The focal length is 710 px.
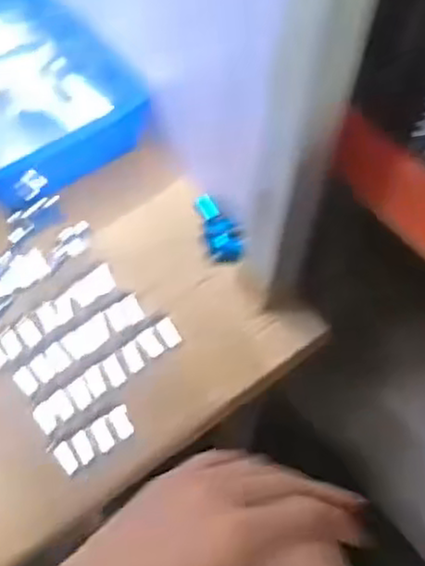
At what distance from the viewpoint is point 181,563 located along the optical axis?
37.6cm

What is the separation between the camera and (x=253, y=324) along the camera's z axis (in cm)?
75.5

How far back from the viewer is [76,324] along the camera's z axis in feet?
2.400

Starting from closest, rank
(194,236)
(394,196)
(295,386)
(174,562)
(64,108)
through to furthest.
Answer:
1. (174,562)
2. (394,196)
3. (194,236)
4. (64,108)
5. (295,386)

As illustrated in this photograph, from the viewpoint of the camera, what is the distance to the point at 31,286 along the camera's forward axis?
29.75 inches

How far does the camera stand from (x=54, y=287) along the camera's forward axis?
75.0cm

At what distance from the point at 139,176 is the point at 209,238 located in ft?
0.792

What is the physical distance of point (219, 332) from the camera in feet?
2.450

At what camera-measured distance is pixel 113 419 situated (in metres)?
0.685

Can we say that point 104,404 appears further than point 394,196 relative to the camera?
Yes

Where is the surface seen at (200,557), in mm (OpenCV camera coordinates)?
(-8, 132, 378)

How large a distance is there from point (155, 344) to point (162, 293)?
6.1 centimetres

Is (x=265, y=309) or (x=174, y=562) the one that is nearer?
(x=174, y=562)

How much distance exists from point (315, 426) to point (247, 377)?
0.414 meters

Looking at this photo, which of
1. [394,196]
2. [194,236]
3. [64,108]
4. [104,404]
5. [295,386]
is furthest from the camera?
[295,386]

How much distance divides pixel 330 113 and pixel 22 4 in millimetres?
584

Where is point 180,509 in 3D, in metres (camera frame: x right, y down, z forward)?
(-0.018, 0.113, 0.387)

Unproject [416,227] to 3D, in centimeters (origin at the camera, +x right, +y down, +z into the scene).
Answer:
(16.5, -4.9, 59.7)

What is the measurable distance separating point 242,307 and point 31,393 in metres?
0.229

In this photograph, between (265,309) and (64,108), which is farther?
(64,108)

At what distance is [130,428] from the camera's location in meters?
0.684

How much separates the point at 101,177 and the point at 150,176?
75 millimetres

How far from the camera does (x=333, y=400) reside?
44.48 inches
